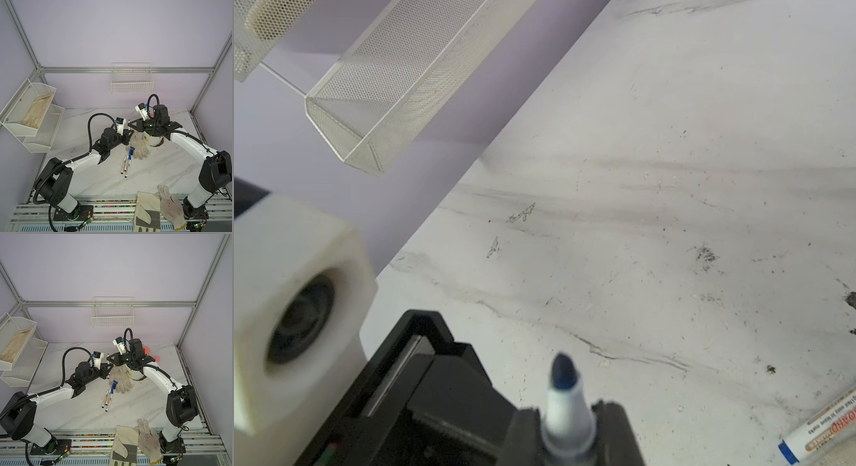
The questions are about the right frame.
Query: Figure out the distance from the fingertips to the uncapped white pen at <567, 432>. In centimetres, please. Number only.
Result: 1.8
